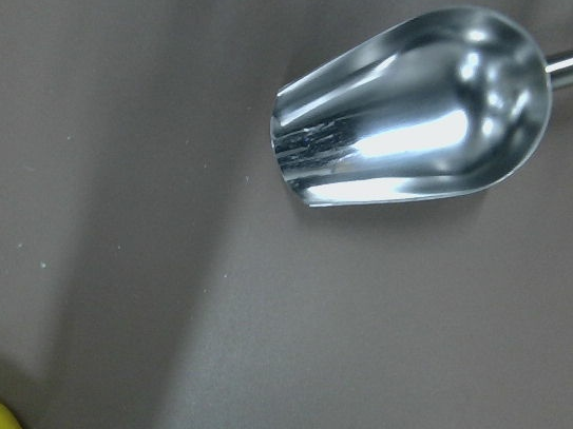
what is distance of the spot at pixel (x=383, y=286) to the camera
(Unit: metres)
0.310 m
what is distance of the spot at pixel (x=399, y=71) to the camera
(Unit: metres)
0.271 m
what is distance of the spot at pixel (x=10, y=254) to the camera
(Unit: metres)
0.313 m
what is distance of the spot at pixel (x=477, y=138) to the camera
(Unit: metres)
0.273 m
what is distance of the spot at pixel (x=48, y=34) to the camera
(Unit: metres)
0.295 m
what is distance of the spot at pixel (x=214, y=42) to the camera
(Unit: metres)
0.294 m
